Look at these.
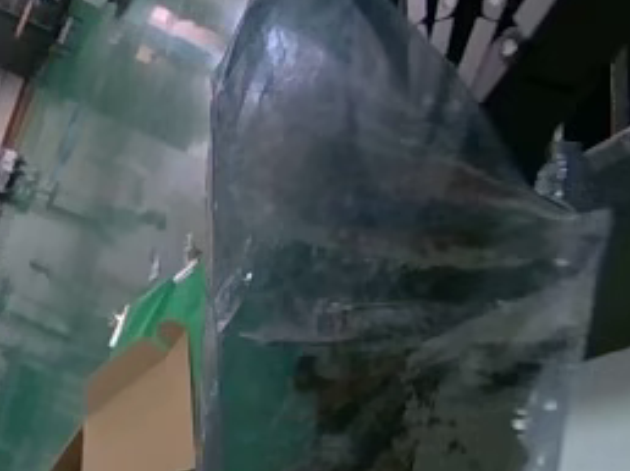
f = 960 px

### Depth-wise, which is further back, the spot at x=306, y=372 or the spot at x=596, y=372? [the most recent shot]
the spot at x=596, y=372

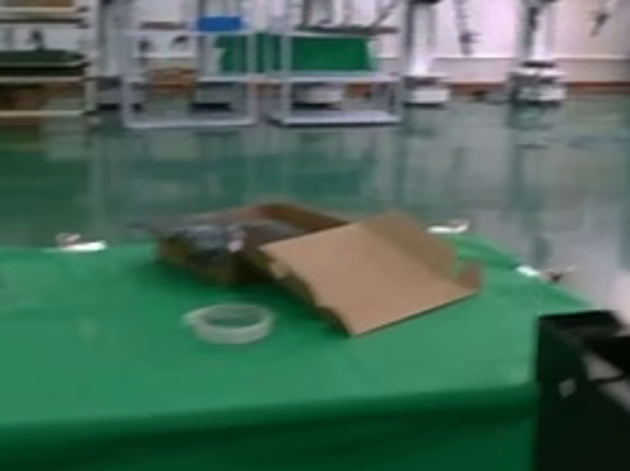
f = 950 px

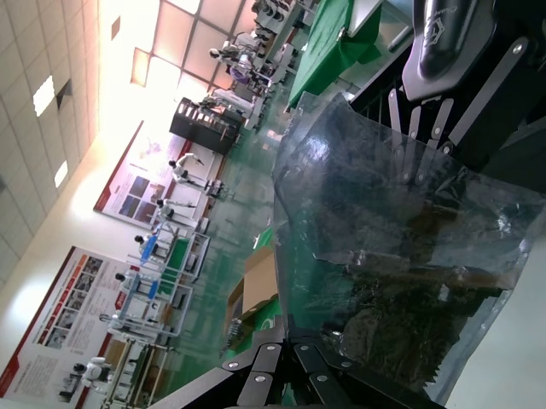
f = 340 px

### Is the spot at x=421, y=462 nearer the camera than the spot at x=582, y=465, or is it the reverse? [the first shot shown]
the spot at x=421, y=462

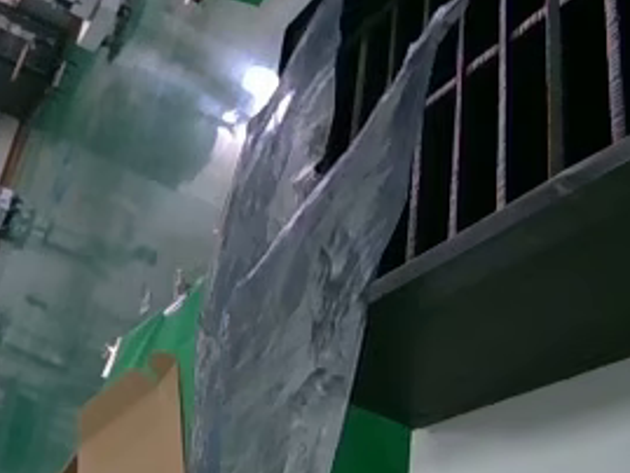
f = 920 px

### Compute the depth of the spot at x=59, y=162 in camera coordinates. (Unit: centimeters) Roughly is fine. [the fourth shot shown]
around 678 cm

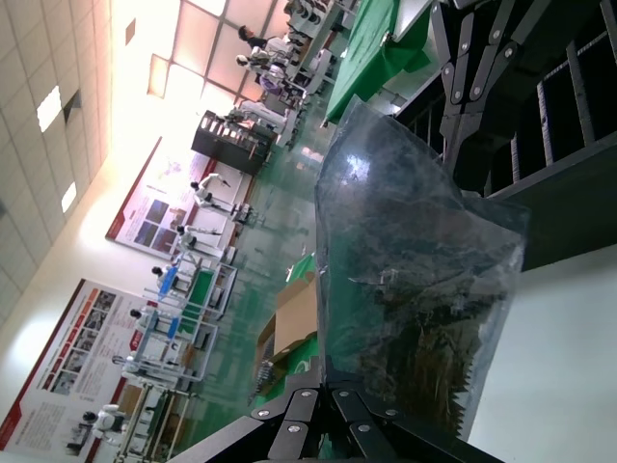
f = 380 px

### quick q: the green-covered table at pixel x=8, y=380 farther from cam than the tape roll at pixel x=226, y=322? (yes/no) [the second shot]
no

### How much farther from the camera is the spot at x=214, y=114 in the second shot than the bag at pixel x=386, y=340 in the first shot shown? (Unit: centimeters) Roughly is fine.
660 cm

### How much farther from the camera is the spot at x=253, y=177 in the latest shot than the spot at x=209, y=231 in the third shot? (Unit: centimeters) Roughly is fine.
146 cm

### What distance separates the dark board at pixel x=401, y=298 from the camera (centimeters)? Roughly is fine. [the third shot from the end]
around 20 cm

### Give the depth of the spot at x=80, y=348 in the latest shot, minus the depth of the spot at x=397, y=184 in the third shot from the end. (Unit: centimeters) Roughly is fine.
612 cm

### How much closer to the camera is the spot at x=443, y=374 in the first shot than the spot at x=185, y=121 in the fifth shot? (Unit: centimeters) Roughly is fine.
808 cm

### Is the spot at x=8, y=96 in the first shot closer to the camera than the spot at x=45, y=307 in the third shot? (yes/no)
no

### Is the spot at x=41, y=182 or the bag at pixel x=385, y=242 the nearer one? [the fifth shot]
the bag at pixel x=385, y=242

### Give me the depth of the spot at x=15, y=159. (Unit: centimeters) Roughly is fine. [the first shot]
around 721 cm

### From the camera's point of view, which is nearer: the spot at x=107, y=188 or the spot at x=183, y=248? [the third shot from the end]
the spot at x=183, y=248

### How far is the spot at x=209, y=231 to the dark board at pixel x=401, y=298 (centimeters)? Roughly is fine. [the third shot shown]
around 679 cm

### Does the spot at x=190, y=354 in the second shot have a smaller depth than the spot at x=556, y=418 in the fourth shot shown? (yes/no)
no

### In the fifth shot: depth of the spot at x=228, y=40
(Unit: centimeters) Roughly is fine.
around 730 cm

